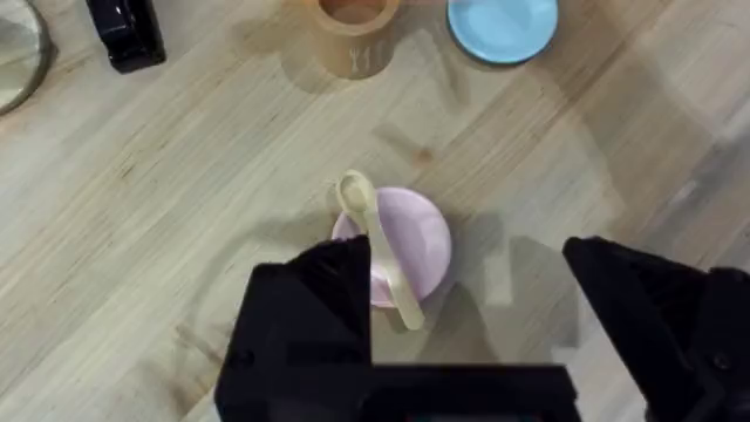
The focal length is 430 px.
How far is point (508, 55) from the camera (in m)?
0.307
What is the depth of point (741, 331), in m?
0.127
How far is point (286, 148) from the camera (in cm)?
30.1
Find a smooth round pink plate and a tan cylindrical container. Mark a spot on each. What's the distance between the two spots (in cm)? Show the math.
Smooth round pink plate: at (413, 222), depth ≈ 29.1 cm
Tan cylindrical container: at (355, 46), depth ≈ 26.6 cm
Difference across the image ≈ 11.6 cm
Depth difference = 29.1 − 26.6 = 2.5 cm
Straight-line distance = √(difference across the image² + depth difference²) = √(11.6² + 2.5²) = 11.9 cm
